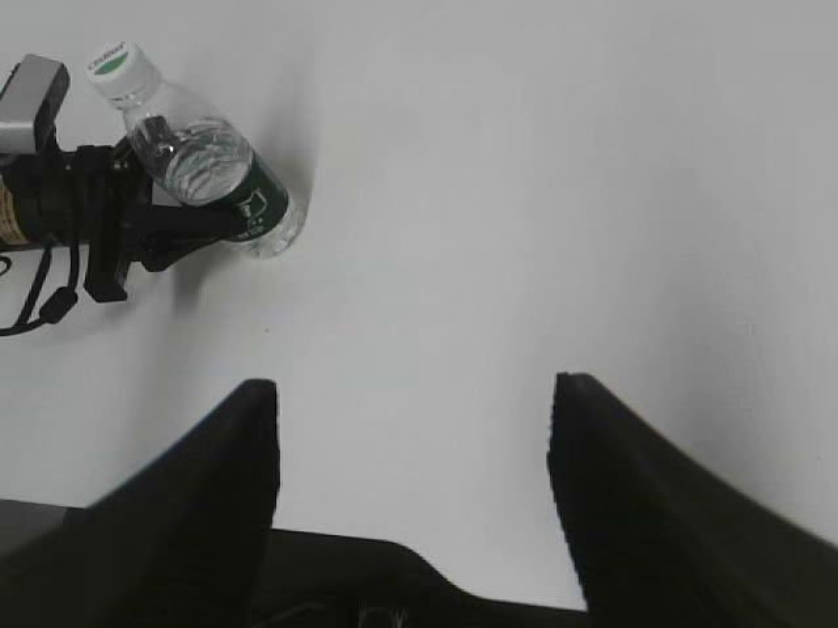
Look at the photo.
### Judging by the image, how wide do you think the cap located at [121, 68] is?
It's about 3 centimetres across.

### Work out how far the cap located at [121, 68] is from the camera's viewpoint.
33 centimetres from the camera.

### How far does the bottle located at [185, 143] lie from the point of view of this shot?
Estimated at 38 centimetres.

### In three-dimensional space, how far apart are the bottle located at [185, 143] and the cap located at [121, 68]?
That's roughly 6 centimetres.

